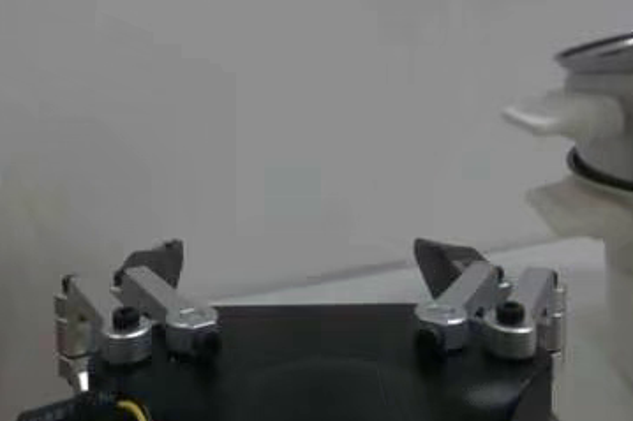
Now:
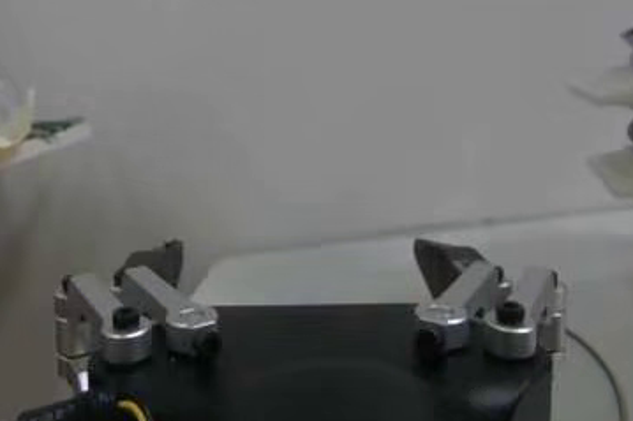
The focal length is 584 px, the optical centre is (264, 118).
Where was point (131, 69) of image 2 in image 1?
[44, 110]
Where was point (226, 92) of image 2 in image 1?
[148, 131]
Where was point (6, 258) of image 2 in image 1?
out of view
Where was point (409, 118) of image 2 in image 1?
[344, 152]
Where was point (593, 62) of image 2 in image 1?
[526, 87]
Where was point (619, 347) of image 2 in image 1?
[572, 399]
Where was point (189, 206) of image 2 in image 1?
[113, 258]
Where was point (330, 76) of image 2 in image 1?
[258, 111]
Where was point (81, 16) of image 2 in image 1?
out of view
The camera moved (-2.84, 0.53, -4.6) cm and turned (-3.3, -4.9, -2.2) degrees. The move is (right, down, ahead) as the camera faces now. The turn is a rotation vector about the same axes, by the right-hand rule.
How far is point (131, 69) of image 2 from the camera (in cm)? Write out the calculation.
Match in image 1: (44, 110)
Lens distortion: small
Corrected for the turn = (44, 110) rotated by (3.3, 4.9, 2.2) degrees = (100, 70)
Parallax in x = 100 − 131 = -31 px
Pixels from centre = 100 − 264 = -164 px
Depth = (focal length × move right − pixels from centre × move ahead) ÷ parallax = (584 × (-2.84) − (-164) × (-4.6)) ÷ (-31) = (-1658.56 − 754.4) ÷ (-31) = -2412.96 ÷ (-31) = 77.8 cm
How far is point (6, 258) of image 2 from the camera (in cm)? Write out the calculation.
Match in image 1: out of view, so can't triangulate
Estimated depth ≈ 85.5 cm
